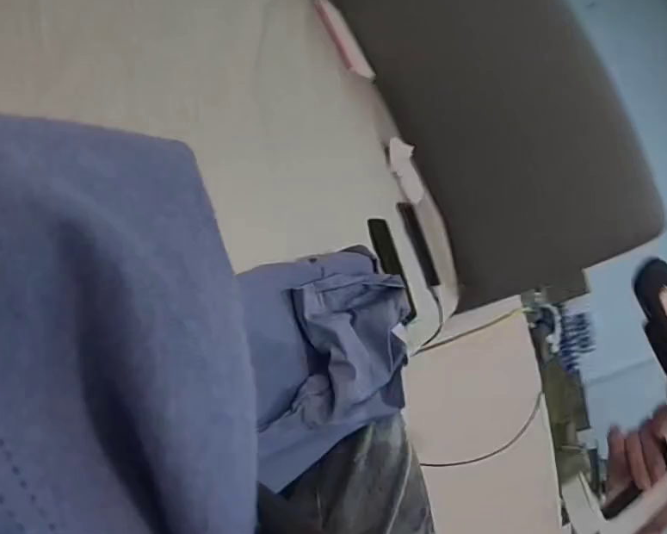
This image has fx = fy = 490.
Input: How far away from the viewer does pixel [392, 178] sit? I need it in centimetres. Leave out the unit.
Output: 84.5
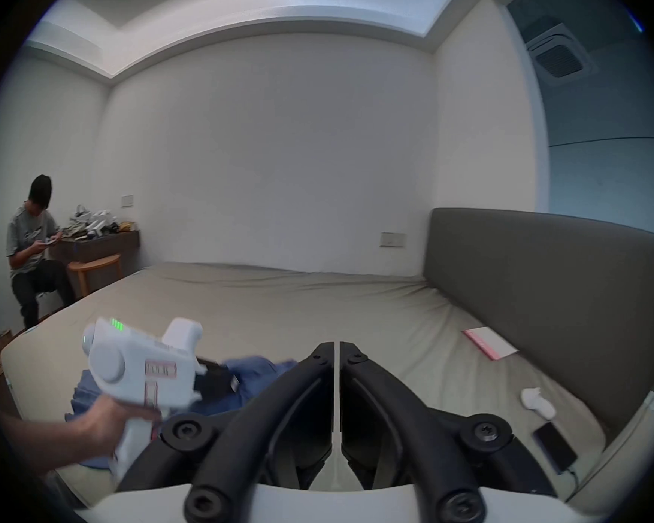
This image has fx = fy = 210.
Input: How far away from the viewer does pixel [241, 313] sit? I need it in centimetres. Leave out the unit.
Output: 81.1
